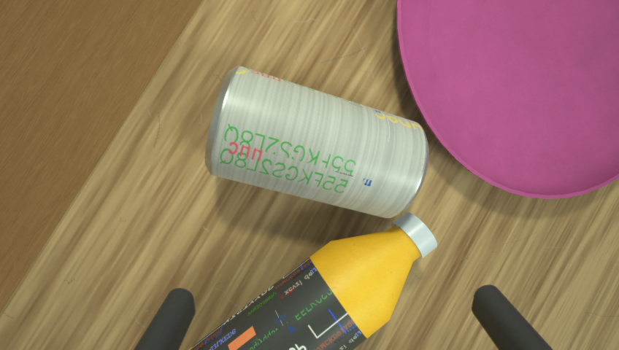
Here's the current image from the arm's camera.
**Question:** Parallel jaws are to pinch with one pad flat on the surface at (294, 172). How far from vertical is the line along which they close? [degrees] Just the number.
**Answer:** 36

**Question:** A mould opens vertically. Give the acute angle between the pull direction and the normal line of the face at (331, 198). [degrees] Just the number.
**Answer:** 62

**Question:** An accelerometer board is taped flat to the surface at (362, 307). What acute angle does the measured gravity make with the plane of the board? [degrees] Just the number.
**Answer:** 87

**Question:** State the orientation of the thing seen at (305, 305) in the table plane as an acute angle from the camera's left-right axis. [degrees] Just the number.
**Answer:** 35

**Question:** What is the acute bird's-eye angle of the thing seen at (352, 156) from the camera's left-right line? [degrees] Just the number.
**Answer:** 15

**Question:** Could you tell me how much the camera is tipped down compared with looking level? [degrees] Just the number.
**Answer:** 79

